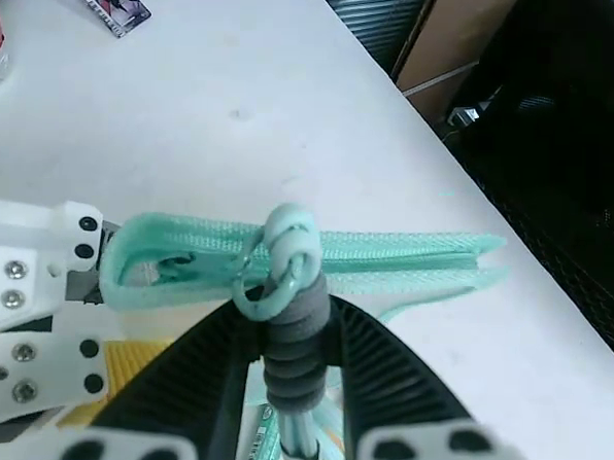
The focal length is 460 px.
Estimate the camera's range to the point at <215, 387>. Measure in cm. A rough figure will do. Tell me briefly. Around 9 cm.
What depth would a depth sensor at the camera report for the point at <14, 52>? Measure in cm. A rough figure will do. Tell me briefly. Somewhere near 39 cm.
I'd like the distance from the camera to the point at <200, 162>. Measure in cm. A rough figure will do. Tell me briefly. Somewhere near 40 cm.
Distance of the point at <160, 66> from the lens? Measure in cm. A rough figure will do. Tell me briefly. 43 cm or so.
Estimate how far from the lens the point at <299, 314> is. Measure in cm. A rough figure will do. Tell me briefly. Looks like 12 cm.
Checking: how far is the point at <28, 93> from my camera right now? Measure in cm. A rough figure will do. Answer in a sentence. That's 37 cm.
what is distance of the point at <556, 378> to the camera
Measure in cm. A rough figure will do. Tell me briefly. Maybe 42 cm.
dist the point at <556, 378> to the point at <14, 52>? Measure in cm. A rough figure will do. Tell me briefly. 54 cm or so.
